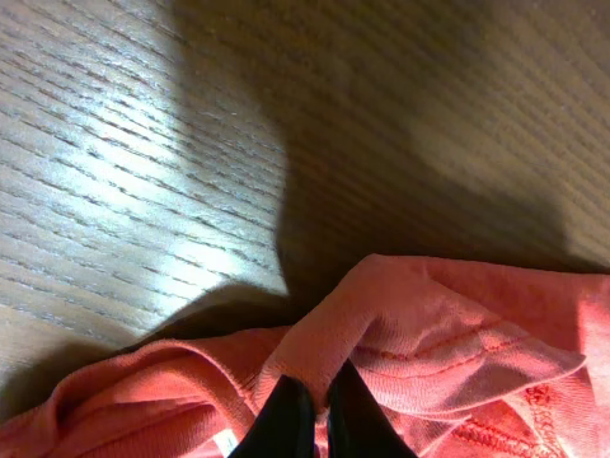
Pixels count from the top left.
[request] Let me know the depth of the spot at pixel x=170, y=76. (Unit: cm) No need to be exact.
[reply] I'd say 9 cm.
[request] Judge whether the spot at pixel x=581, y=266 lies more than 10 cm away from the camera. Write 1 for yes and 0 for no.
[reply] 1
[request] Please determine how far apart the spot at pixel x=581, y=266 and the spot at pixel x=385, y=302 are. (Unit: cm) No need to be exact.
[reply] Roughly 8 cm.
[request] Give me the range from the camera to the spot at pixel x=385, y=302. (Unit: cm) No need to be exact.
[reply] Depth: 10 cm.
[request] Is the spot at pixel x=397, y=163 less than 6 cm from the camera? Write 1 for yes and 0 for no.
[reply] 0
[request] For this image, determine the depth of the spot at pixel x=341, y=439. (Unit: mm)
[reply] Estimated at 63 mm.
